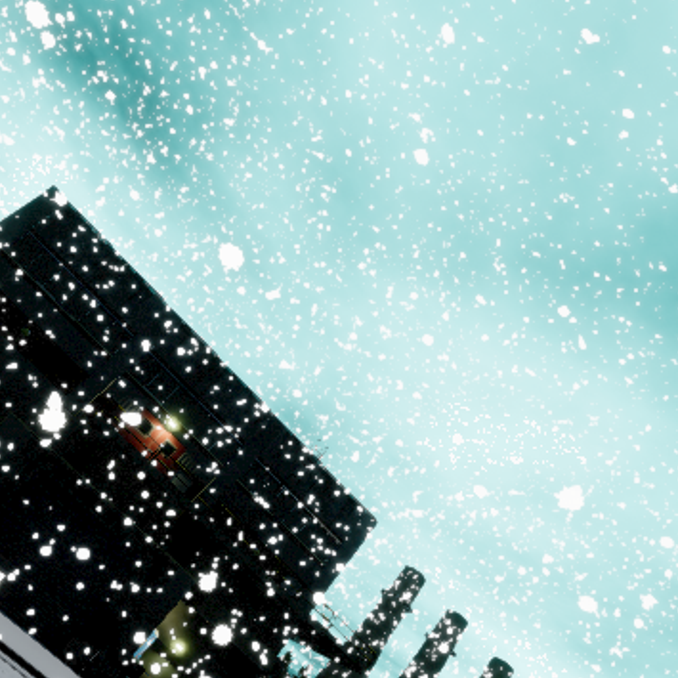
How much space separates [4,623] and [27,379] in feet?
45.1

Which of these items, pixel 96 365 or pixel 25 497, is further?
pixel 96 365

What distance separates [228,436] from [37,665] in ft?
57.2

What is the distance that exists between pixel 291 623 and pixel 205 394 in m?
13.2

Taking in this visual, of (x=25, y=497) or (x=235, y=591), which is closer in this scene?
(x=25, y=497)

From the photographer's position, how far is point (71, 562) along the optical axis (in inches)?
823

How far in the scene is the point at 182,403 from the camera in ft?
105

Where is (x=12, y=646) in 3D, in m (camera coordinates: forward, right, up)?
(15.62, -8.99, -8.51)

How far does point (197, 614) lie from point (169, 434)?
30.2ft

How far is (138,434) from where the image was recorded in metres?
30.5

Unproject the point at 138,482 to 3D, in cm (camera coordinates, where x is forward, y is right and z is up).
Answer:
(2988, -1013, -742)

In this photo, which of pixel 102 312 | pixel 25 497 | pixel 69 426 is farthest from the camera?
pixel 102 312

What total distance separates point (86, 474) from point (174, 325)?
8877mm

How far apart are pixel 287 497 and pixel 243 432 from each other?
4.41m

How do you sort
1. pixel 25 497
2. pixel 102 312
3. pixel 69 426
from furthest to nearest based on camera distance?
pixel 102 312
pixel 69 426
pixel 25 497

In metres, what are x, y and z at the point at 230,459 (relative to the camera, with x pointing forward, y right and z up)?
(32.34, -5.94, -6.76)

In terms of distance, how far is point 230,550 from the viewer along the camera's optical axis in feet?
96.3

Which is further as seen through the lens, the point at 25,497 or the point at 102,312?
the point at 102,312

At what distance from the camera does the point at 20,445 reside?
21.0m

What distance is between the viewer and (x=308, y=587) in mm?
32071

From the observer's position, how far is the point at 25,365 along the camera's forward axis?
29.1 metres

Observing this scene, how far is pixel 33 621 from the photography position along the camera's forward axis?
19.9m

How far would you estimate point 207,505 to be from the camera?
27866 mm
